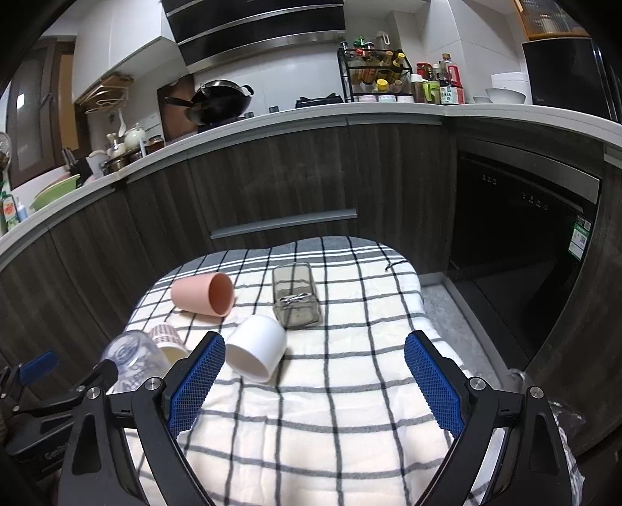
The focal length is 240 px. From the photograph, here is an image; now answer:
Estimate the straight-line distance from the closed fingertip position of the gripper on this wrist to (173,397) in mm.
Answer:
84

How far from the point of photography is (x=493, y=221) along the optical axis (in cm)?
58.8

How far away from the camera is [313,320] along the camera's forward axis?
1.108 feet

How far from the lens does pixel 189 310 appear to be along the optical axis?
15.06 inches

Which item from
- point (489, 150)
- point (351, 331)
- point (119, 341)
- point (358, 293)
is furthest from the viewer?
point (489, 150)

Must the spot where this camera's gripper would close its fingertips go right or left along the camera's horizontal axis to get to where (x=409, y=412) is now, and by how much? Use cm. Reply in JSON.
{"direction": "right", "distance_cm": 9.9}

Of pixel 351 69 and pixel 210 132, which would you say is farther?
pixel 351 69

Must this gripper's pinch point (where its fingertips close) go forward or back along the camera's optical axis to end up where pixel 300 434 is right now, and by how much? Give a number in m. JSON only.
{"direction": "forward", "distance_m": 0.076}

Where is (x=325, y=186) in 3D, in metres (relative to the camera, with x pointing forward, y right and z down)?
(0.828, 0.038, -0.291)

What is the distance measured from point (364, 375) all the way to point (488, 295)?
2.237 feet

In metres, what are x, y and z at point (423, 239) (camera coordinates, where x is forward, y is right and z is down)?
(0.930, 0.456, -0.119)

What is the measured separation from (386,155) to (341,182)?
0.637 feet

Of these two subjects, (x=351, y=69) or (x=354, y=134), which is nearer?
(x=354, y=134)

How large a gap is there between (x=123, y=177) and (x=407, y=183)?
3.859 ft

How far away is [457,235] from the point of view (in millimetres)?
848

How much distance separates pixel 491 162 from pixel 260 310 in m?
0.74

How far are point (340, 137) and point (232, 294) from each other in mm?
631

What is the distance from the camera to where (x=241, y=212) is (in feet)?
2.86

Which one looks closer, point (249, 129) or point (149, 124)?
point (249, 129)

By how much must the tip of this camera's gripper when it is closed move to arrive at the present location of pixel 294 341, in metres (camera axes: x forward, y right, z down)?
(0.192, -0.029, 0.067)

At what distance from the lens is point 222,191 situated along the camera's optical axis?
0.82 m

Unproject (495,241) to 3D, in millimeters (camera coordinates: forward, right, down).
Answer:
(597, 568, -84)

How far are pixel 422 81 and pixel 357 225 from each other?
0.74 m

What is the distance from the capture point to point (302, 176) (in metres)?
0.81

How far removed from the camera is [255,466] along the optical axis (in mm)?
173

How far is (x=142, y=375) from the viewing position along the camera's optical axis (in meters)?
0.15

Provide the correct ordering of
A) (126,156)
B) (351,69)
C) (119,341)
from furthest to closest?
1. (126,156)
2. (351,69)
3. (119,341)
